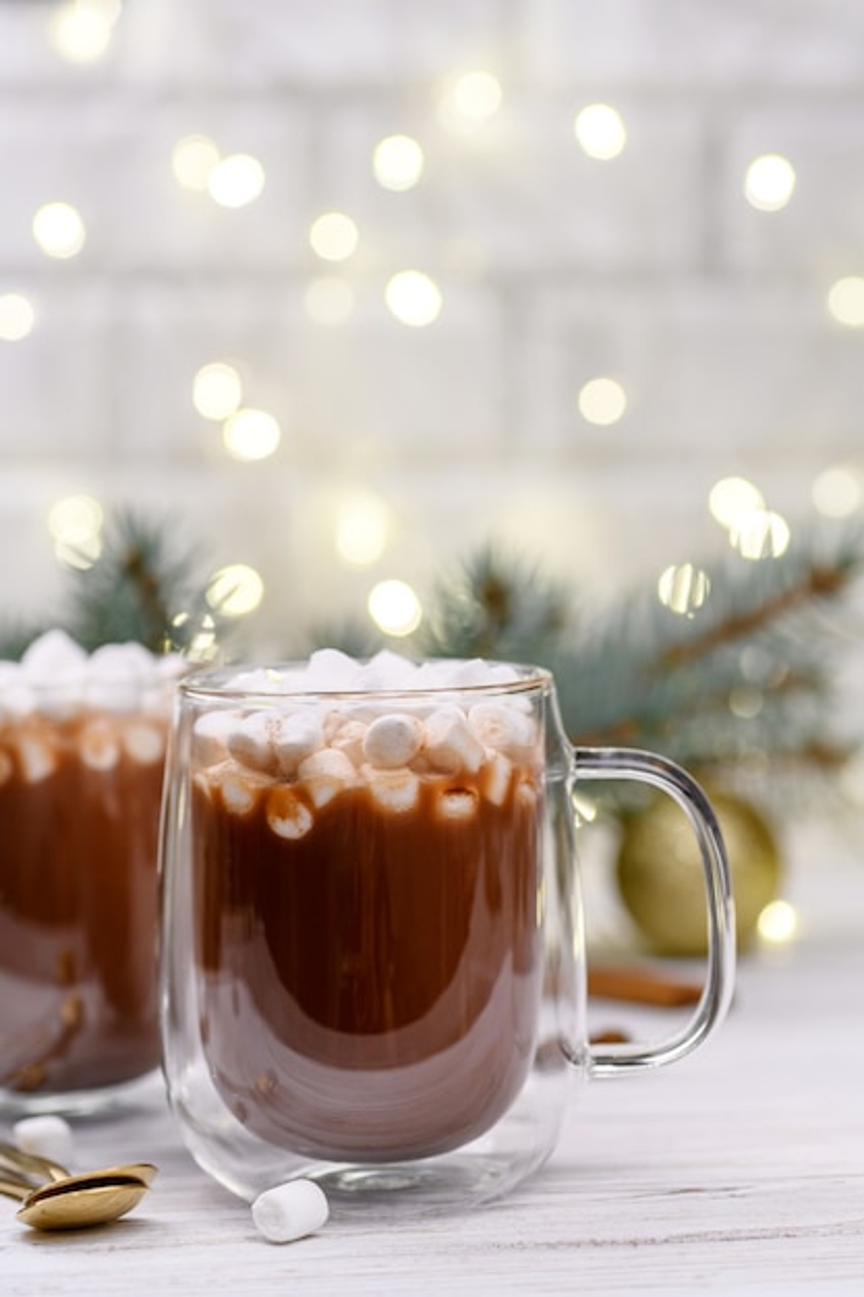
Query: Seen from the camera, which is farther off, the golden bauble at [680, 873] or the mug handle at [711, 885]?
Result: the golden bauble
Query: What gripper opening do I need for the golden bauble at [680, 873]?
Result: 51 mm
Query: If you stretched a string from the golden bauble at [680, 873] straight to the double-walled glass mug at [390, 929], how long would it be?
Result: 275 mm
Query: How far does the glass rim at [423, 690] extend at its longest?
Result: 82 mm
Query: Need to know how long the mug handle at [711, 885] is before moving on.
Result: 65 mm
